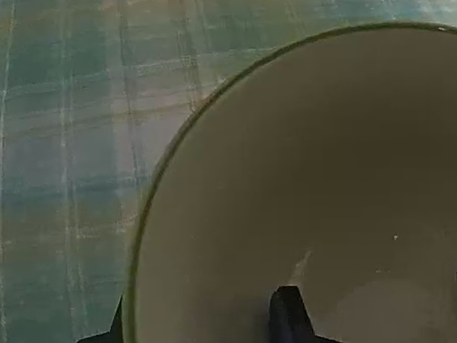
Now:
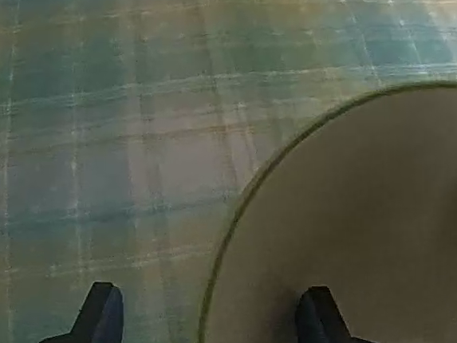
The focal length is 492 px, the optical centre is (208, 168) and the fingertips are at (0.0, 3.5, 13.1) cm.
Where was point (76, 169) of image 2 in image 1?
[64, 147]
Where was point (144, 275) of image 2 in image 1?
[125, 240]
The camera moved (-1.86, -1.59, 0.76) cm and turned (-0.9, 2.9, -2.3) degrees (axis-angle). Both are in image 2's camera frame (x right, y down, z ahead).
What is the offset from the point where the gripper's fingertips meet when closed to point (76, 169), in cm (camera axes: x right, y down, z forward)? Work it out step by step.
Match in image 1: (64, 147)
Lens distortion: small
Without the rotation = (64, 147) rotated by (0.9, -2.9, 2.3) degrees = (38, 132)
Shift in x = 38 - 76 = -38 px
Pixels from centre = 38 - 208 = -170 px
Depth = (focal length × move right - pixels from centre × move ahead) / shift = (492 × (-1.86) - (-170) × 0.76) / (-38) = (-915.12 - (-129.2)) / (-38) = -785.92 / (-38) = 20.7 cm
Right of the camera ≈ -5.7 cm
Down from the camera ≈ 0.1 cm
Offset = (right, down, depth) - fingertips = (-5.7, 0.1, 20.7) - (0.0, 3.5, 13.1) = (-5.7, -3.4, 7.6) cm
Between the fingers? no
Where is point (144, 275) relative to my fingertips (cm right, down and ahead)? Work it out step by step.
Match in image 1: (125, 240)
Lens distortion: small
Without the rotation = (125, 240) rotated by (0.9, -2.9, 2.3) degrees = (97, 229)
Shift in x = 97 - 144 = -47 px
Pixels from centre = 97 - 208 = -111 px
Depth = (focal length × move right - pixels from centre × move ahead) / shift = (492 × (-1.86) - (-111) × 0.76) / (-47) = (-915.12 - (-84.36)) / (-47) = -830.76 / (-47) = 17.7 cm
Right of the camera ≈ -2.4 cm
Down from the camera ≈ 4.0 cm
Offset = (right, down, depth) - fingertips = (-2.4, 4.0, 17.7) - (0.0, 3.5, 13.1) = (-2.4, 0.5, 4.6) cm
Between the fingers? no
